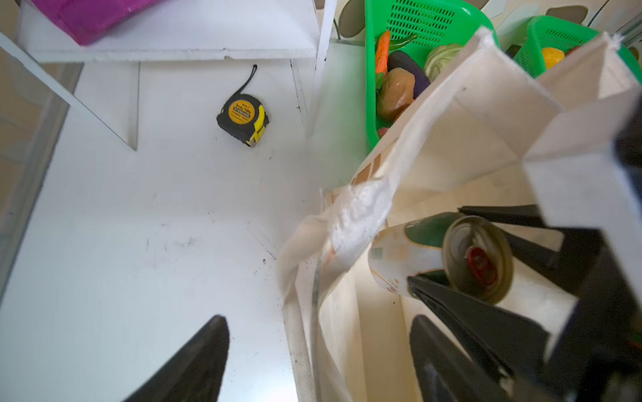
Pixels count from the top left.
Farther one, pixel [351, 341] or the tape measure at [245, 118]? the tape measure at [245, 118]
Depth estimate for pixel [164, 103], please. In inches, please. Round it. 15 in
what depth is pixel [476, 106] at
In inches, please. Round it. 5 in
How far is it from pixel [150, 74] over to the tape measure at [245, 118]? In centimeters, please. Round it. 20 cm
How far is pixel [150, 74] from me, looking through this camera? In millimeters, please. 395 mm
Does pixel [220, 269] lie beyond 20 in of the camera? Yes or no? no
